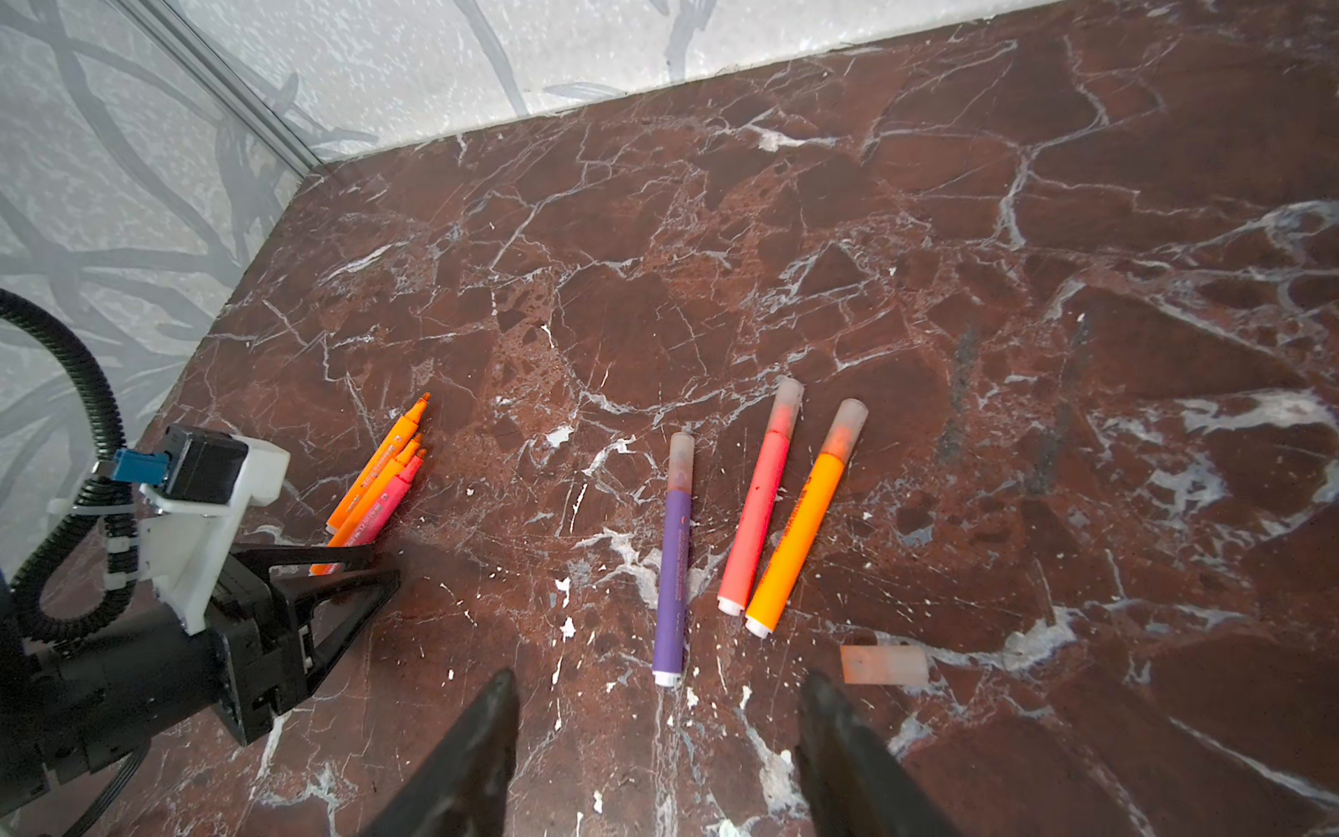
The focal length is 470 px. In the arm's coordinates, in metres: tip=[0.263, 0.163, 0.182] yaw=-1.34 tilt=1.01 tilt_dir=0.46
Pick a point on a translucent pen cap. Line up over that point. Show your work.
Translucent pen cap: pixel (788, 388)
Going straight down, the gripper lands at: (762, 695)
Offset right in the picture ≈ 0.036 m
Offset up in the picture ≈ 0.154 m
Picture right, in the arm's axes = (cos(yaw), sin(yaw)) = (cos(-1.34), sin(-1.34)) = (0.229, -0.973)
Picture up, in the arm's axes = (-sin(yaw), cos(yaw)) = (0.973, 0.229)
Move = offset right · picture right + offset up · picture up = 0.036 · (0.229, -0.973) + 0.154 · (0.973, 0.229) = (0.158, 0.000) m
Target = tip + move = (0.263, 0.163) + (0.158, 0.000) = (0.421, 0.163) m
Length of the move = √(0.158² + 0.000²) = 0.158 m
Lined up before moving (within 0.02 m)? 0.158 ≥ 0.02, so no
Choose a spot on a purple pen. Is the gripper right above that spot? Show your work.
Purple pen: pixel (667, 664)
Going straight down, the gripper lands at: (762, 695)
Offset right in the picture ≈ -0.045 m
Offset up in the picture ≈ 0.013 m
Picture right, in the arm's axes = (cos(yaw), sin(yaw)) = (cos(-1.34), sin(-1.34)) = (0.229, -0.973)
Picture up, in the arm's axes = (-sin(yaw), cos(yaw)) = (0.973, 0.229)
Move = offset right · picture right + offset up · picture up = -0.045 · (0.229, -0.973) + 0.013 · (0.973, 0.229) = (0.002, 0.047) m
Target = tip + move = (0.263, 0.163) + (0.002, 0.047) = (0.265, 0.210) m
Length of the move = √(0.002² + 0.047²) = 0.047 m
Lined up (within 0.02 m)? 0.047 ≥ 0.02, so no
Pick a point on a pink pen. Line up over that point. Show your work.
Pink pen: pixel (736, 582)
Going straight down, the gripper lands at: (762, 695)
Offset right in the picture ≈ -0.006 m
Offset up in the picture ≈ 0.049 m
Picture right, in the arm's axes = (cos(yaw), sin(yaw)) = (cos(-1.34), sin(-1.34)) = (0.229, -0.973)
Picture up, in the arm's axes = (-sin(yaw), cos(yaw)) = (0.973, 0.229)
Move = offset right · picture right + offset up · picture up = -0.006 · (0.229, -0.973) + 0.049 · (0.973, 0.229) = (0.046, 0.017) m
Target = tip + move = (0.263, 0.163) + (0.046, 0.017) = (0.309, 0.180) m
Length of the move = √(0.046² + 0.017²) = 0.049 m
Lined up before moving (within 0.02 m)? 0.049 ≥ 0.02, so no
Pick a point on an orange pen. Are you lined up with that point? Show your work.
Orange pen: pixel (406, 425)
Going straight down, the gripper lands at: (762, 695)
Offset right in the picture ≈ -0.261 m
Offset up in the picture ≈ 0.182 m
Picture right, in the arm's axes = (cos(yaw), sin(yaw)) = (cos(-1.34), sin(-1.34)) = (0.229, -0.973)
Picture up, in the arm's axes = (-sin(yaw), cos(yaw)) = (0.973, 0.229)
Move = offset right · picture right + offset up · picture up = -0.261 · (0.229, -0.973) + 0.182 · (0.973, 0.229) = (0.117, 0.296) m
Target = tip + move = (0.263, 0.163) + (0.117, 0.296) = (0.380, 0.459) m
Length of the move = √(0.117² + 0.296²) = 0.318 m
Lined up (within 0.02 m)? 0.318 ≥ 0.02, so no
